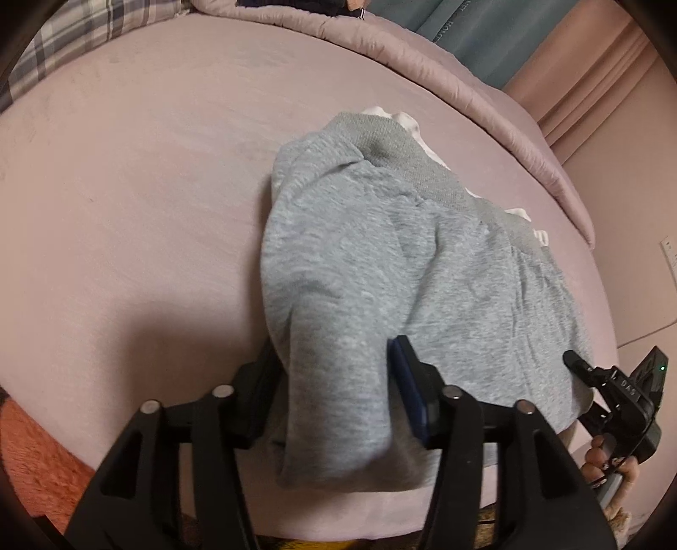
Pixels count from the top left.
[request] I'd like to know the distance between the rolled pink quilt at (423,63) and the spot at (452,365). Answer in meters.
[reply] 0.595 m
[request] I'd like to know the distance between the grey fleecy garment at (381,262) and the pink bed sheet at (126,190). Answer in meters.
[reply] 0.164 m
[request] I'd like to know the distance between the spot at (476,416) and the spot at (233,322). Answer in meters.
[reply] 0.108 m
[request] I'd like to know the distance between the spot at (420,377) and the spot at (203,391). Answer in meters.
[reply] 0.091 m
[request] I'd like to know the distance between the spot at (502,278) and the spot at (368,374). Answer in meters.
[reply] 0.172 m
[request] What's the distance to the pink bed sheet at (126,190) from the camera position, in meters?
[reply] 0.114 m
